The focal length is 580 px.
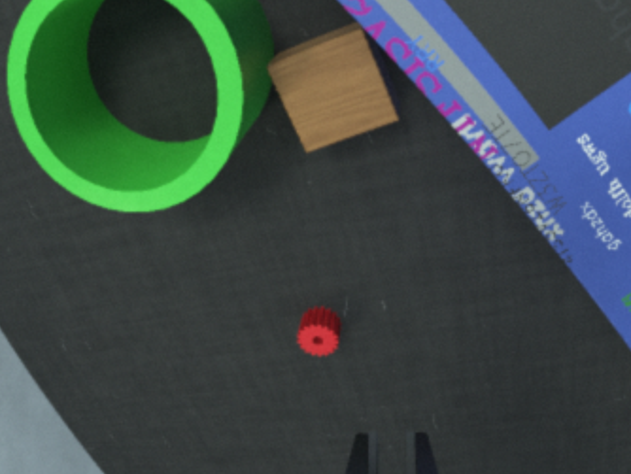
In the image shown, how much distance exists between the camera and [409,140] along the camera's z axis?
0.235 m

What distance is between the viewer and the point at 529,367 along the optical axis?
0.287 metres

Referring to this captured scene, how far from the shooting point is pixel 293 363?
1.006ft

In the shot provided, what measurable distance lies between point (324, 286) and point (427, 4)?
0.568 feet

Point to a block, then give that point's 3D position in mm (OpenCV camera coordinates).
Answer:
[335,85], at (6, -54, 204)

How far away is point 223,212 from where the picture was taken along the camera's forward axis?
10.42 inches

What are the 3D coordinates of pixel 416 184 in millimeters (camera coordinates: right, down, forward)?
(43, -23, 244)

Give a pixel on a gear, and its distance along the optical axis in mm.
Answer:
[320, 331], 274 mm

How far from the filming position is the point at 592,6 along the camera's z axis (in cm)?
11.7

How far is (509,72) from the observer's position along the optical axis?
0.129 meters

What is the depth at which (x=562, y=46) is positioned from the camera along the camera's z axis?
12.3 cm

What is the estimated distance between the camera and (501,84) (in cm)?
13.0

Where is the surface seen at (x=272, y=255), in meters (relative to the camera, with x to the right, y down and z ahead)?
(-0.020, 0.009, 0.273)
